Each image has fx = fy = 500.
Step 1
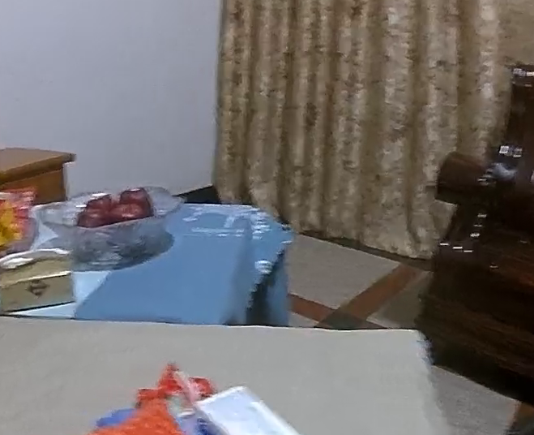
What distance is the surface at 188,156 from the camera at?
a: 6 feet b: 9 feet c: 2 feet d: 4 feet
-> b
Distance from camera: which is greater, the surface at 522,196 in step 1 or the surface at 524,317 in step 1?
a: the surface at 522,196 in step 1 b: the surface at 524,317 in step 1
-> a
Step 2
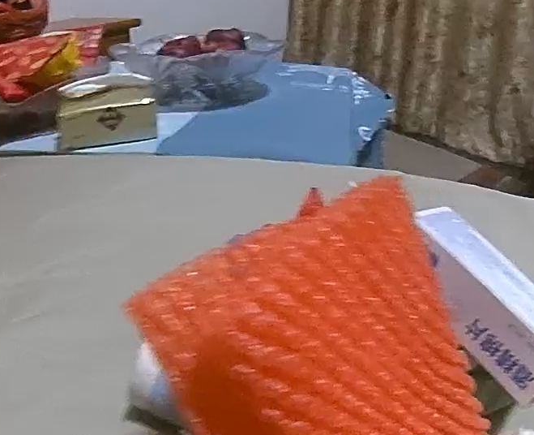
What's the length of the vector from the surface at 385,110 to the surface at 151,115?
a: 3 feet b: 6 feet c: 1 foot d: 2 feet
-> d
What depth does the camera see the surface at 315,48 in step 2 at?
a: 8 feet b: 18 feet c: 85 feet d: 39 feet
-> a
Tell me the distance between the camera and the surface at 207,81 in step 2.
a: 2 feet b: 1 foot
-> a
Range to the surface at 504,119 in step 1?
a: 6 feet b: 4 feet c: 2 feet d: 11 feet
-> a
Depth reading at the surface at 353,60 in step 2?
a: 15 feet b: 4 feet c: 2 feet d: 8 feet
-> d
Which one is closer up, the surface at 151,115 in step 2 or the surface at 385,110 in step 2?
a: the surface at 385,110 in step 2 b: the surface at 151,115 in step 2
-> b
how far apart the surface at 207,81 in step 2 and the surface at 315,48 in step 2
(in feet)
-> 6 feet
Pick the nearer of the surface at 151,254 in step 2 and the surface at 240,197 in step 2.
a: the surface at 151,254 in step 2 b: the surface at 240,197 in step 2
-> a
